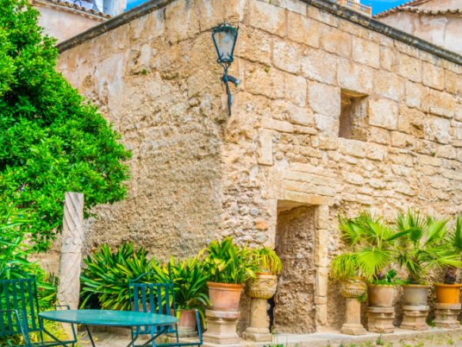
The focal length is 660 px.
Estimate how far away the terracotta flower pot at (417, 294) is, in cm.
847.7
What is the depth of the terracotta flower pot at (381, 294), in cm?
801.6
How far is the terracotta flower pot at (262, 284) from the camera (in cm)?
680.1
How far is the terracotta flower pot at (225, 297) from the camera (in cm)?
645.7
